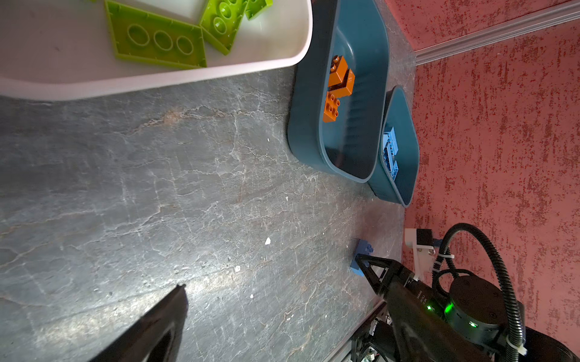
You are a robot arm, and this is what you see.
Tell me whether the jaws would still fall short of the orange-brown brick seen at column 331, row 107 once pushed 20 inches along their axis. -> no
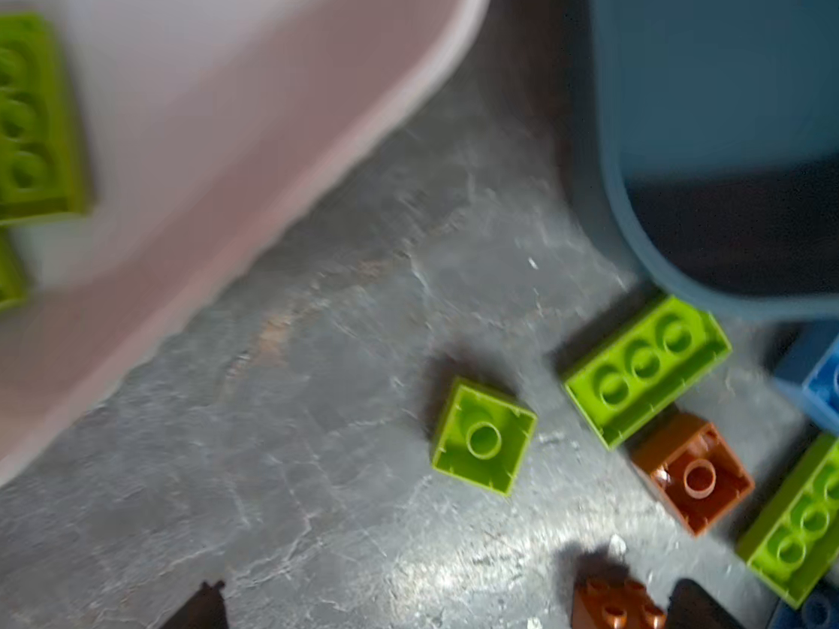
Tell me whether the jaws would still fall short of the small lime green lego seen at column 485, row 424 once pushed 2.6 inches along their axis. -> yes
